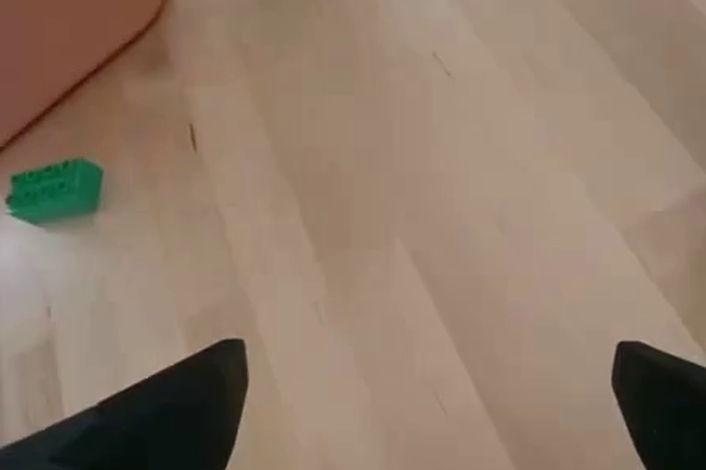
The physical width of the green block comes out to 3.5cm.
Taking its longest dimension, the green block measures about 6.6cm.
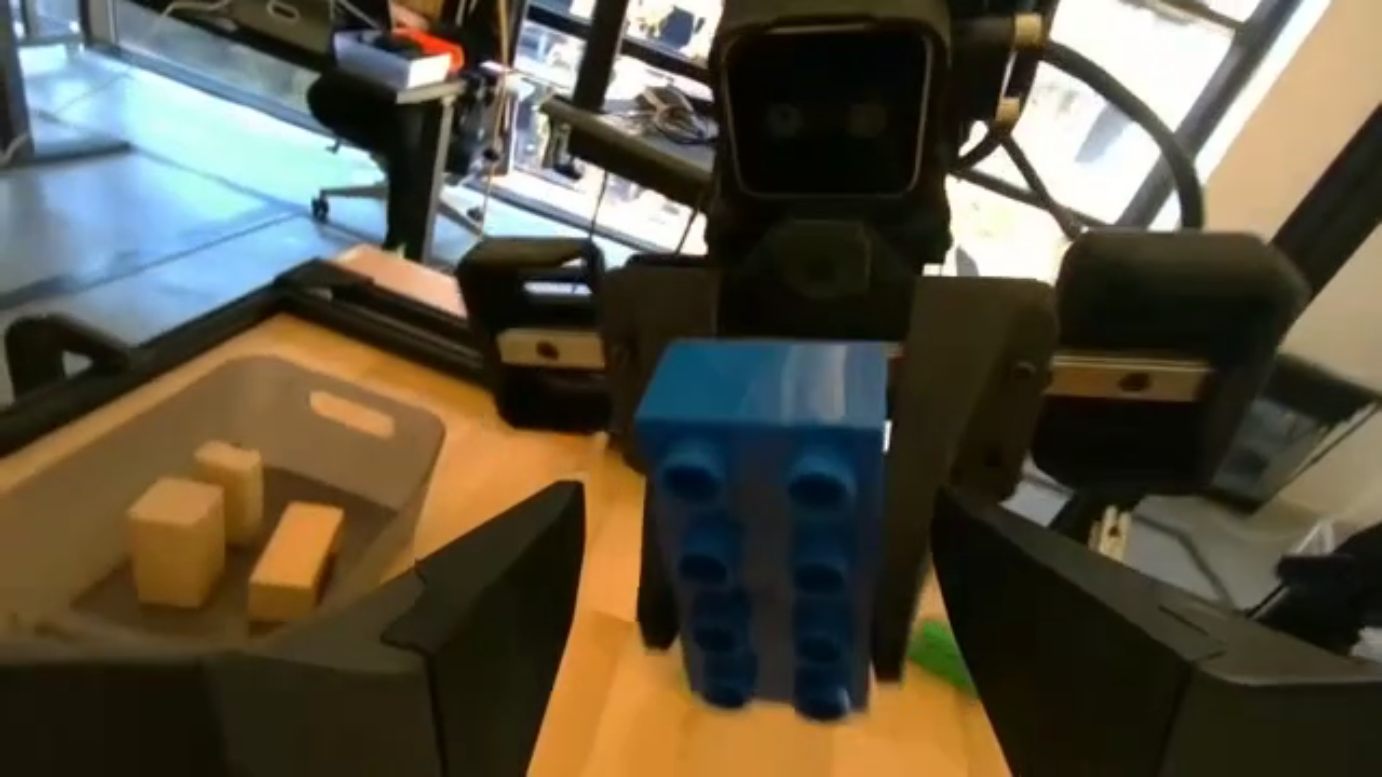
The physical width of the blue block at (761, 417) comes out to 3.0cm.
